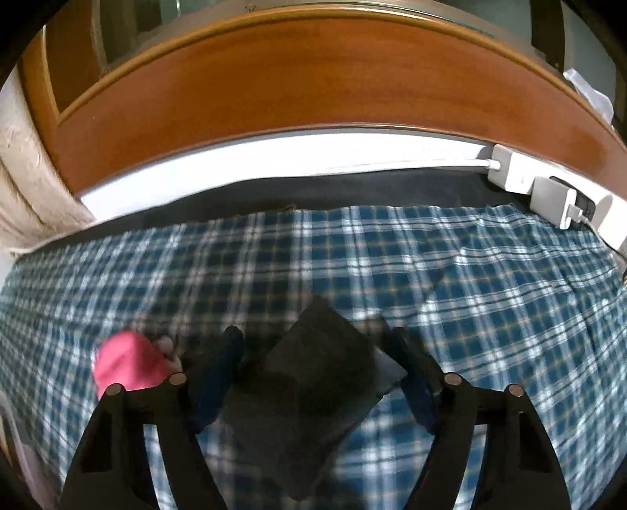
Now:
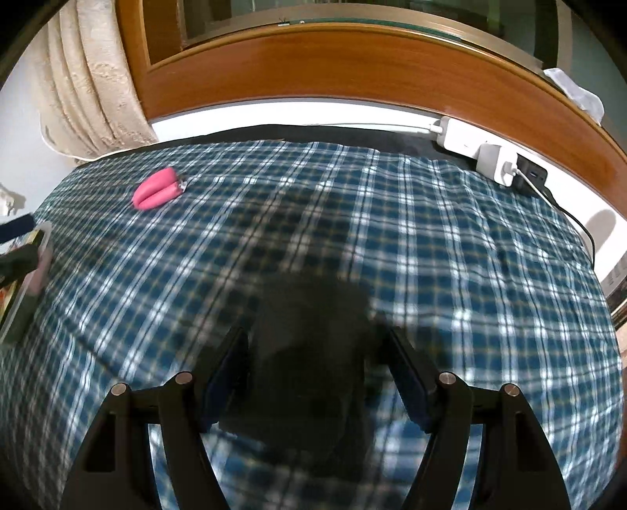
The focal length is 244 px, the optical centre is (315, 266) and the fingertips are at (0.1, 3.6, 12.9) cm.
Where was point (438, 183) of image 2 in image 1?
[520, 250]
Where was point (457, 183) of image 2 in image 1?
[534, 244]
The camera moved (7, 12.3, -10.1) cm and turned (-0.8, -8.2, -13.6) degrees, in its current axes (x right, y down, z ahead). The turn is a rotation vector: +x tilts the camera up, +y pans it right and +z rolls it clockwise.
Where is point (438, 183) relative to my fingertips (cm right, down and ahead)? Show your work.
Match in image 1: (520, 250)
Lens distortion: too large to triangulate
Depth by eye ≈ 23.3 cm
Right of the camera ≈ 13.6 cm
Down from the camera ≈ -9.1 cm
From the fingertips = (right, down, depth) - fingertips = (13.6, -9.1, 23.3) - (0.1, 3.6, 12.9) = (13.5, -12.7, 10.4) cm
Is that point where the fingertips would close? no
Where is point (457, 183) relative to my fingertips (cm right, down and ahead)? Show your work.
Match in image 1: (534, 244)
Lens distortion: too large to triangulate
Depth by eye ≈ 23.1 cm
Right of the camera ≈ 16.2 cm
Down from the camera ≈ -9.4 cm
From the fingertips = (right, down, depth) - fingertips = (16.2, -9.4, 23.1) - (0.1, 3.6, 12.9) = (16.1, -13.0, 10.2) cm
Is that point where the fingertips would close? no
